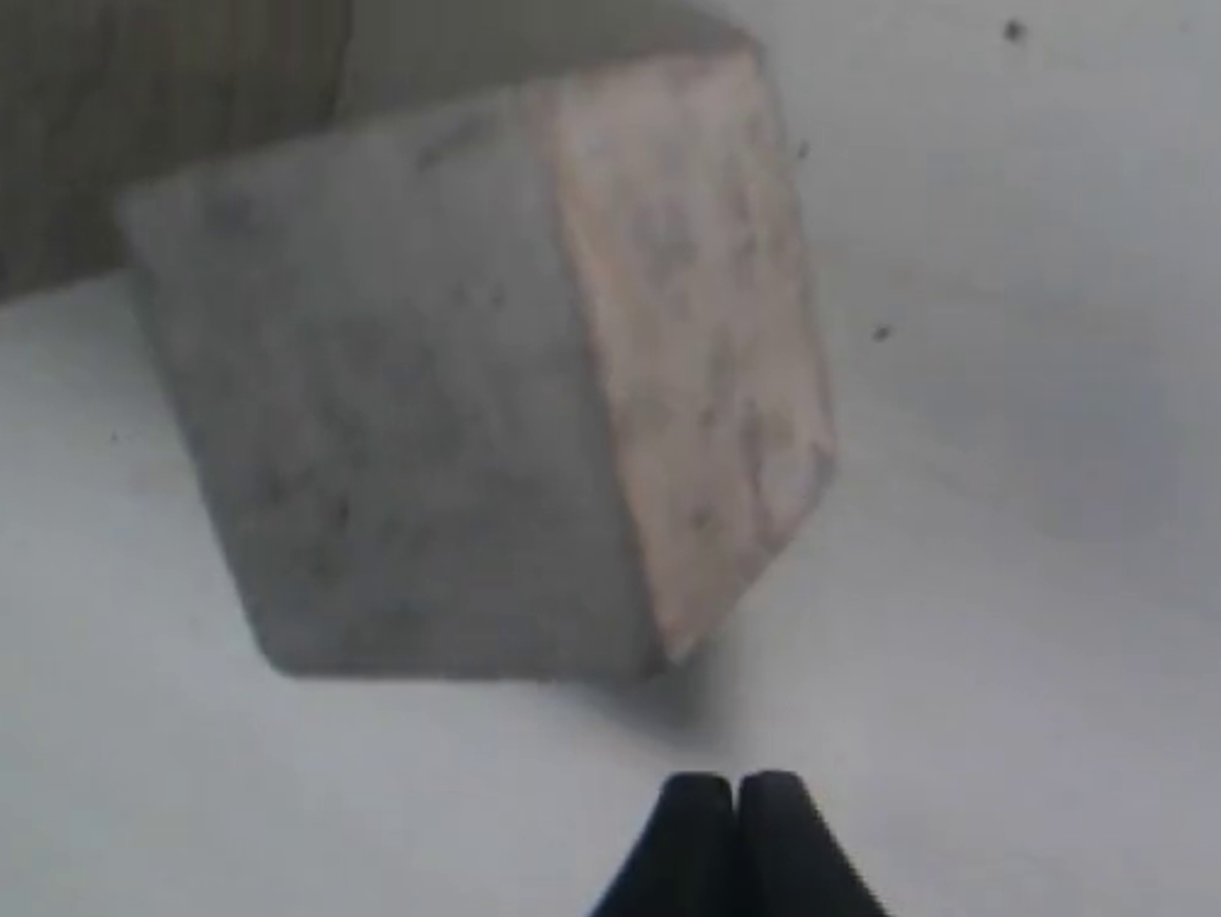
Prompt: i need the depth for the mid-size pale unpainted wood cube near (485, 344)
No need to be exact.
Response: 3 inches

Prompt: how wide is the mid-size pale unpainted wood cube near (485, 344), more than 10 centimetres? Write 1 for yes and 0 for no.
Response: 0

